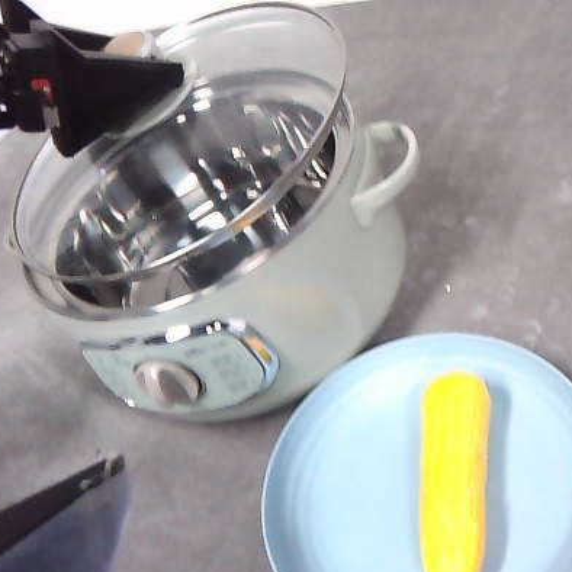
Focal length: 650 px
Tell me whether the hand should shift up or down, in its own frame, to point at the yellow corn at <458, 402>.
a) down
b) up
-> a
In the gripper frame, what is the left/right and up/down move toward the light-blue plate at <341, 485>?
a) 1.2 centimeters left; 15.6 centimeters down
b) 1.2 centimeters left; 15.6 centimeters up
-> a
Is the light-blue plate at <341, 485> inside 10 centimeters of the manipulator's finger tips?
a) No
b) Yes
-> a
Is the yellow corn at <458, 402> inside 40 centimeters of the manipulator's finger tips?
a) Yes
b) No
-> a
